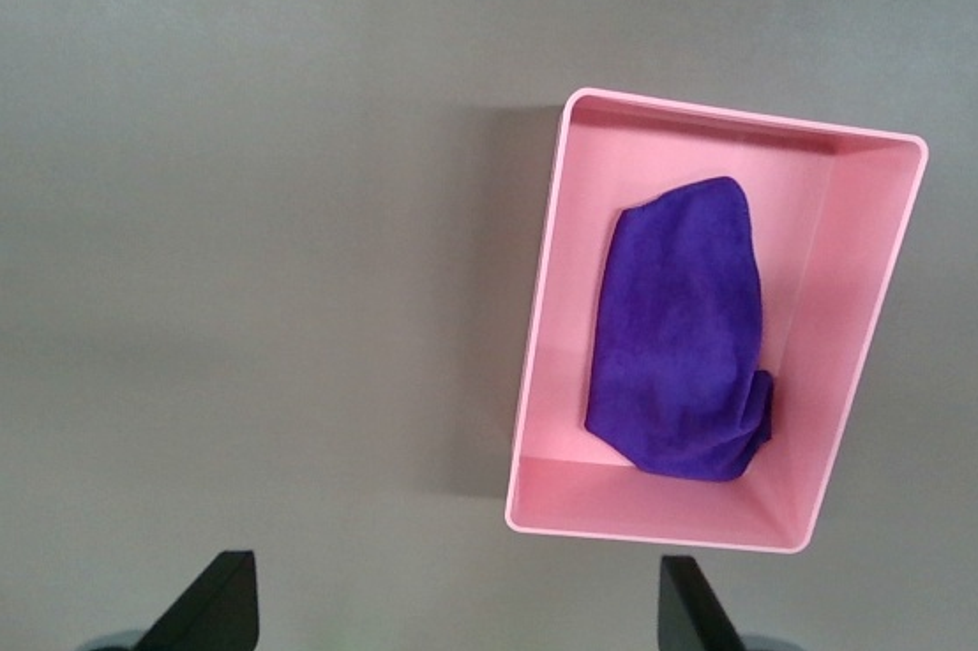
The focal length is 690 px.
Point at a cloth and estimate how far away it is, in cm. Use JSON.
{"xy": [680, 394], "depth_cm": 57.3}
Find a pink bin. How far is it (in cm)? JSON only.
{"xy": [830, 187], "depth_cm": 53.8}
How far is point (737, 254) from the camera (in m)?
0.55
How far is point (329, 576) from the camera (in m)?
0.64
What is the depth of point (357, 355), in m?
0.57
